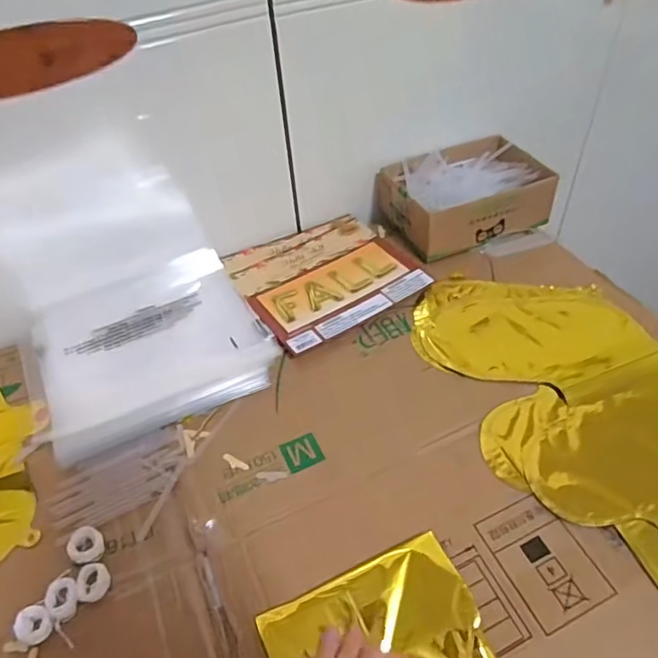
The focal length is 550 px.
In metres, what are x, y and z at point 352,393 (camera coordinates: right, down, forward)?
(0.024, 0.064, 0.544)

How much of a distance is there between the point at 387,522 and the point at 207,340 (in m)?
0.373

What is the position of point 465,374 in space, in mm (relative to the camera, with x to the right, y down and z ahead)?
(138, 46, 556)

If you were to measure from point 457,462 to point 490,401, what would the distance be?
0.252ft

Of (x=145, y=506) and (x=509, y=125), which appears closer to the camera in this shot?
(x=145, y=506)

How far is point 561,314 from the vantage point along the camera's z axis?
57.8 cm

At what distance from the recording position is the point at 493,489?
0.464 m

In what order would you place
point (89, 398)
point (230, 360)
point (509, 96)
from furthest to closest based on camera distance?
1. point (509, 96)
2. point (230, 360)
3. point (89, 398)

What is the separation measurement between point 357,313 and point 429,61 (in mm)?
555

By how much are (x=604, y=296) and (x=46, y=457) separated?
0.603 m

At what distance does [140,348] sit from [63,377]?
94 mm

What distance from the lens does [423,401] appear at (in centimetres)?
53.0

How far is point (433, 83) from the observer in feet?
3.101

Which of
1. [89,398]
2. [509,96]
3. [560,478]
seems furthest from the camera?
[509,96]

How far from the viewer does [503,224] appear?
2.234 feet

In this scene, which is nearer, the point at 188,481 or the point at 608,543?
the point at 608,543

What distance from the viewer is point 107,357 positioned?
2.190ft

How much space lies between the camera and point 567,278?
25.79 inches

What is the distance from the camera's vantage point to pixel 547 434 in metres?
0.493

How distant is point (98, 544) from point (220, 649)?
134mm

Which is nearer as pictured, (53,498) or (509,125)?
(53,498)

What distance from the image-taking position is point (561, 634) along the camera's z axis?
1.286 feet

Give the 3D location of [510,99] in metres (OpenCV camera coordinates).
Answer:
(0.295, -0.373, 0.893)
